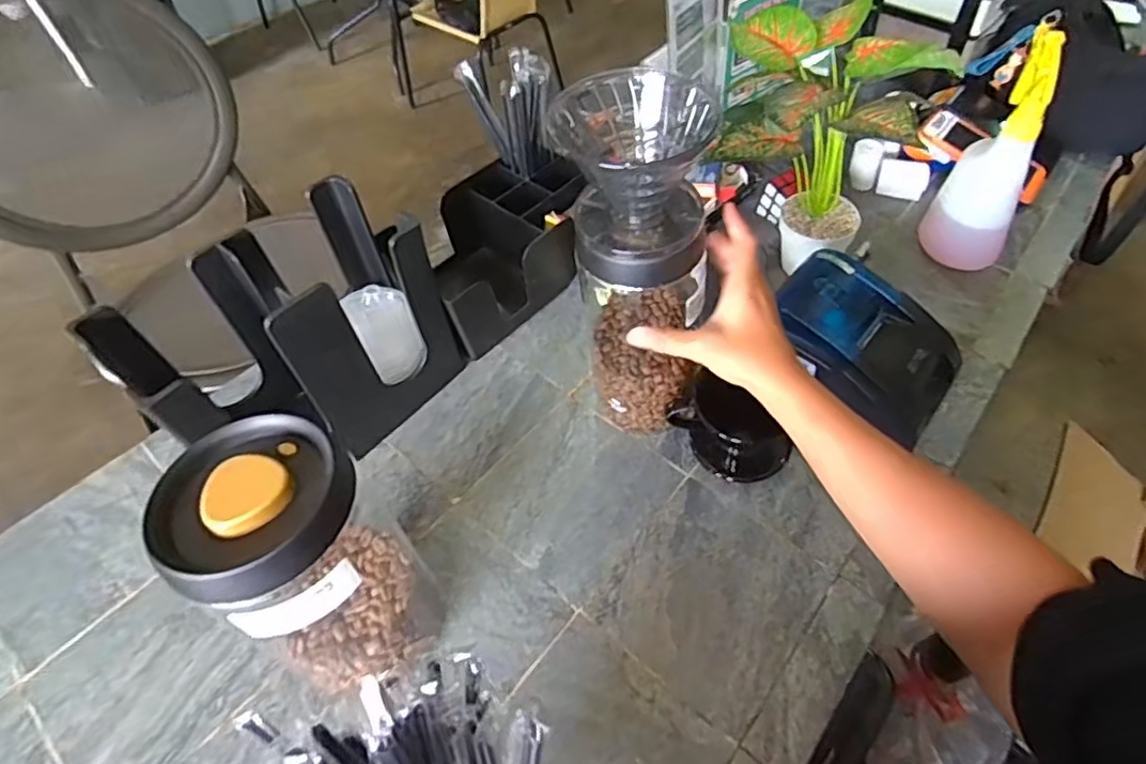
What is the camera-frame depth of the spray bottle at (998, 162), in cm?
70.9
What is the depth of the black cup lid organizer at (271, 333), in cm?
57.9
